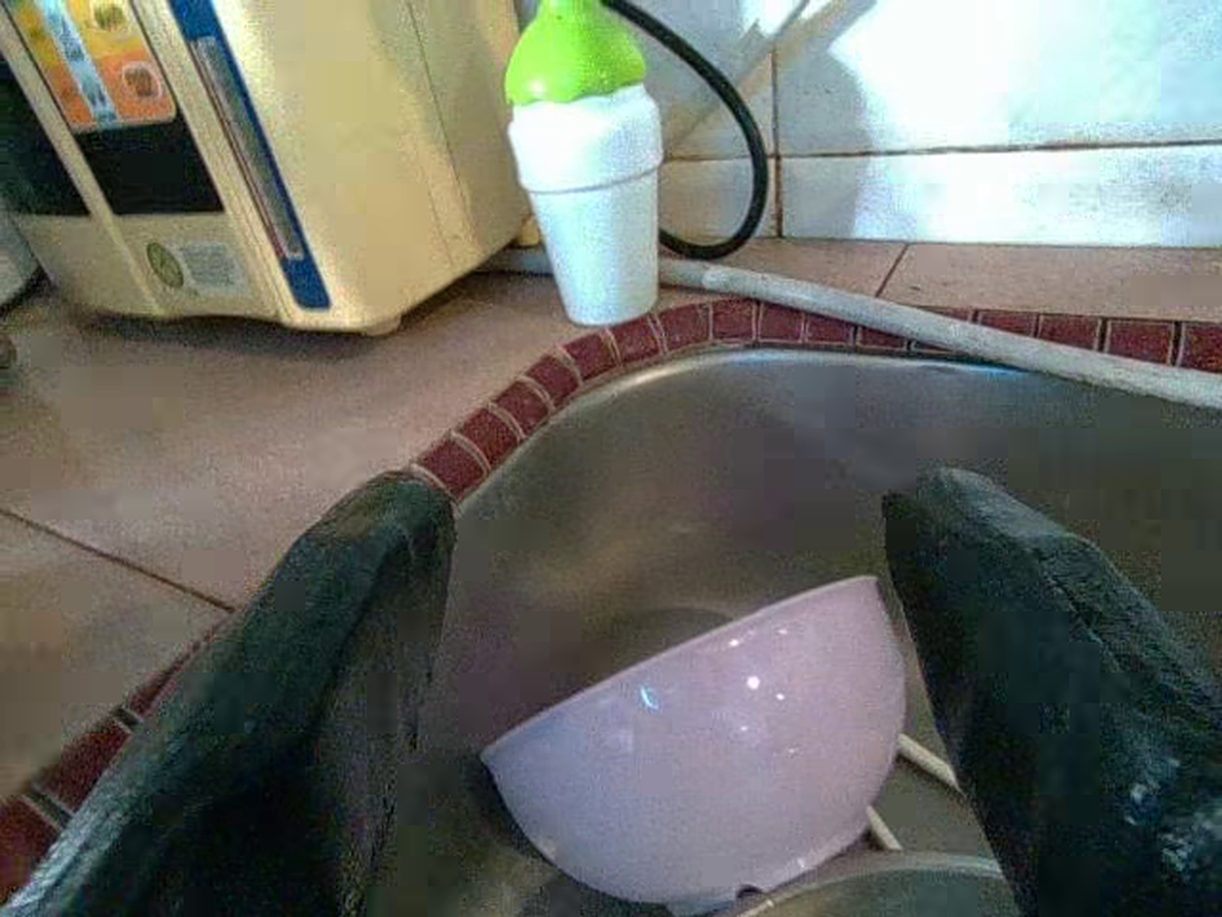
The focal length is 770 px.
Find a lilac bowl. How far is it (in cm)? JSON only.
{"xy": [716, 738], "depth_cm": 19.4}
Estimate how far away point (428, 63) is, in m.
0.277
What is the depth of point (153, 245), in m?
0.299
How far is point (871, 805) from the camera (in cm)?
20.9
